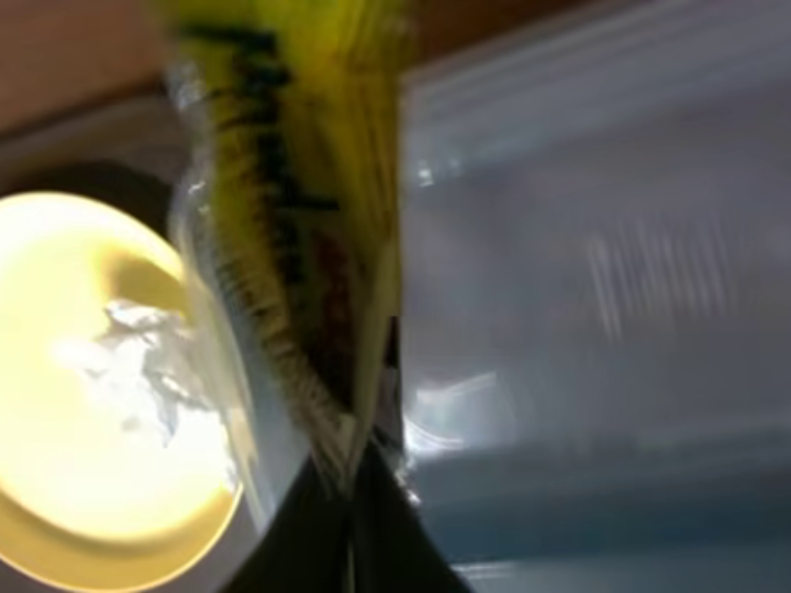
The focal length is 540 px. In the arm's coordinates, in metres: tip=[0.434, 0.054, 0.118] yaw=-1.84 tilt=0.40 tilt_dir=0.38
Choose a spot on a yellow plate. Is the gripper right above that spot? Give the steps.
Yellow plate: pixel (101, 509)
Where the gripper would land: (410, 348)
Error right in the picture ≈ -0.150 m
Error up in the picture ≈ -0.092 m
Picture right, in the arm's axes = (cos(yaw), sin(yaw)) = (cos(-1.84), sin(-1.84)) = (-0.266, -0.964)
Picture up, in the arm's axes = (-sin(yaw), cos(yaw)) = (0.964, -0.266)
Move = error right × picture right + error up × picture up = -0.150 × (-0.266, -0.964) + (-0.092) × (0.964, -0.266) = (-0.049, 0.169) m
Target = tip + move = (0.434, 0.054) + (-0.049, 0.169) = (0.385, 0.223) m
Distance to move = √((-0.049)² + 0.169²) = 0.176 m
Lined up (within 0.02 m)? 0.176 ≥ 0.02, so no
